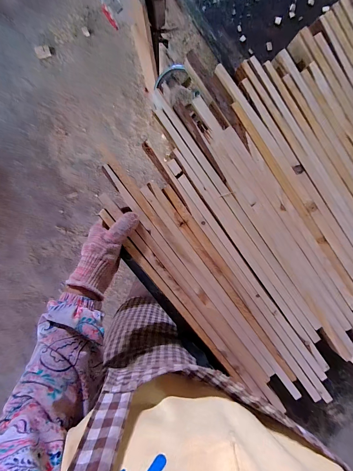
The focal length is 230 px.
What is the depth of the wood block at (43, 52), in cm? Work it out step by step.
Opposite edges: (36, 54), (49, 49)
Physical span ≈ 6.3 cm
Apparent span = √((49 − 36)² + (54 − 49)²) = 14 px
Depth = focal length × physical span / apparent span = 230 × 6.3 / 14 = 103.5 cm
